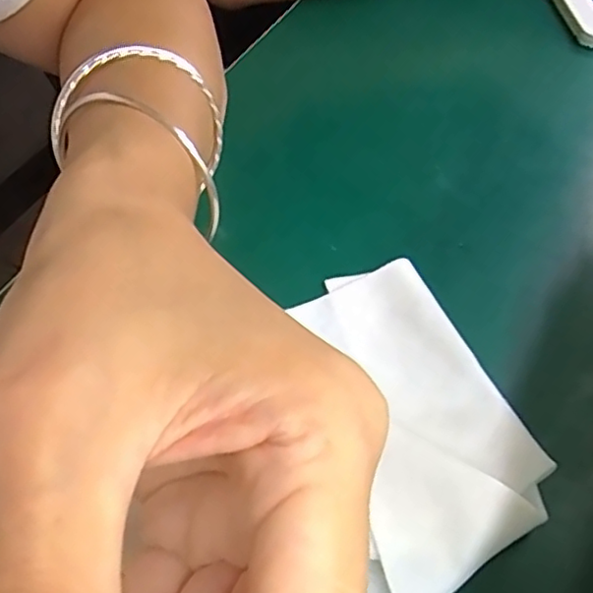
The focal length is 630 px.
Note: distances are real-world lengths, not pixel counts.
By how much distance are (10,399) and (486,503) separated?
0.123 m

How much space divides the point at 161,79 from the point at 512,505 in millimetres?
178

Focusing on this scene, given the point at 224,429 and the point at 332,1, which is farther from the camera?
the point at 332,1

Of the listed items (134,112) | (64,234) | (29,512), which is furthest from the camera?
(134,112)

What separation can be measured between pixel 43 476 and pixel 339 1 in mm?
365

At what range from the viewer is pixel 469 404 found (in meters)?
0.194

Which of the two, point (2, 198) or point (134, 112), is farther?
point (2, 198)

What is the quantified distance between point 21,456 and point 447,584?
11.4 centimetres

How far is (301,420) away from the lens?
106 millimetres

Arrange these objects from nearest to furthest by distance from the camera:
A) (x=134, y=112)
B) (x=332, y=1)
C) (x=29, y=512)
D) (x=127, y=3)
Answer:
(x=29, y=512)
(x=134, y=112)
(x=127, y=3)
(x=332, y=1)

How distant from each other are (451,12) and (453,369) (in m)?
0.311

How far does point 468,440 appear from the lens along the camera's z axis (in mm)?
183

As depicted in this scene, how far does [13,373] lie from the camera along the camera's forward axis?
0.098 meters

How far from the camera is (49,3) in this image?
27.2 cm

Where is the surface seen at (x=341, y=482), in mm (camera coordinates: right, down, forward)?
(8, 31, 105)

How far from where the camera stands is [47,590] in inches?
3.50

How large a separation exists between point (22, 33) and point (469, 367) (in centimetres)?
24.0

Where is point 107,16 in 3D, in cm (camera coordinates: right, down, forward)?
(-8.2, -12.2, 27.0)

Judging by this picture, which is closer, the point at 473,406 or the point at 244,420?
the point at 244,420

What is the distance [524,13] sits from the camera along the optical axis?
1.358ft

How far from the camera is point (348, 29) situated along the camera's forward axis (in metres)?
0.386

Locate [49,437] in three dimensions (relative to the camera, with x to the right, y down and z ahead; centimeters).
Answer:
(-3.7, 2.1, 9.5)

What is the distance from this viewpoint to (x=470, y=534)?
163 millimetres
